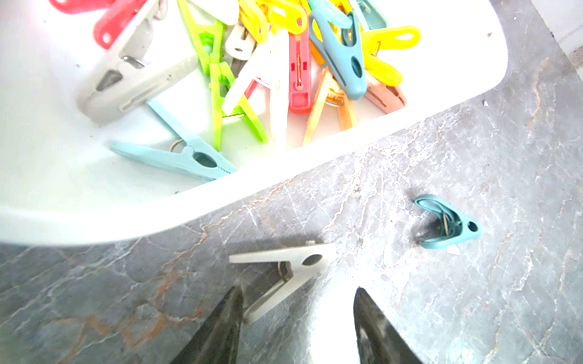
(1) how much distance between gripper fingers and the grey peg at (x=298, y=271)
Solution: 0.013 m
